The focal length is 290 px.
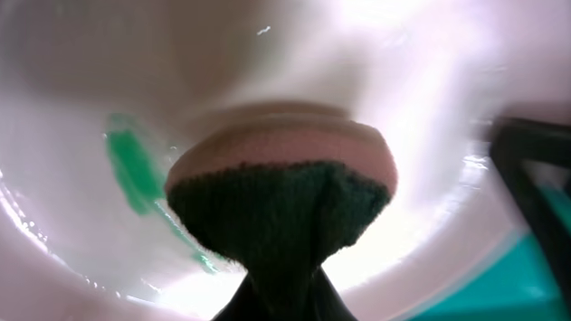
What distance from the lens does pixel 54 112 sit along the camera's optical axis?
0.256 feet

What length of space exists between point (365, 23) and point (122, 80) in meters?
0.065

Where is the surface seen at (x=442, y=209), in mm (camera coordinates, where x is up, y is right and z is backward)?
(-22, 69, -129)

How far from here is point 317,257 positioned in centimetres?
6.9

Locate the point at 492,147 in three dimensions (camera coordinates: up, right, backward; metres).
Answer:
(0.005, 0.075, -0.105)

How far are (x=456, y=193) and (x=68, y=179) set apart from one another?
145mm

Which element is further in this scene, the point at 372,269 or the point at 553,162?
the point at 372,269

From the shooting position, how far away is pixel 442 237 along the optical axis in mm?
141

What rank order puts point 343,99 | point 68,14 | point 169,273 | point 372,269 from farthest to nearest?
1. point 372,269
2. point 169,273
3. point 343,99
4. point 68,14

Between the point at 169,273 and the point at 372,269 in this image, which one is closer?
the point at 169,273

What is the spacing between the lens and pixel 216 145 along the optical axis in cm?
8.7

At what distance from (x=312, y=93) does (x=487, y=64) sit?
0.185 ft

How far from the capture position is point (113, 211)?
0.330ft

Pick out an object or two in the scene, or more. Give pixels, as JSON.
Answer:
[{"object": "sponge", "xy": [280, 191]}]

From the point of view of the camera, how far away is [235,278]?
0.127 metres

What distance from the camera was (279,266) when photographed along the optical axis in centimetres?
6.8

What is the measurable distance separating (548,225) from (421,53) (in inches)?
2.58

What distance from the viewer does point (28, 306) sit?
123mm
